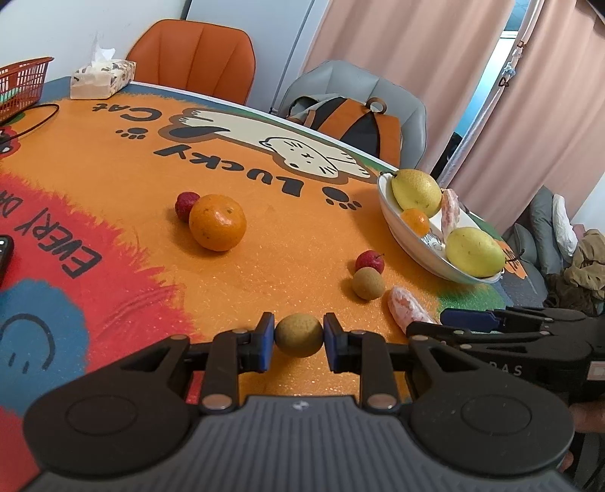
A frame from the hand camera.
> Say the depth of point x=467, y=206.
165.0 cm
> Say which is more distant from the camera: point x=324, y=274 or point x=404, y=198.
point x=404, y=198
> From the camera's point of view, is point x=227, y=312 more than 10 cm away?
yes
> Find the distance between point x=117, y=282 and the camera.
15.8 cm
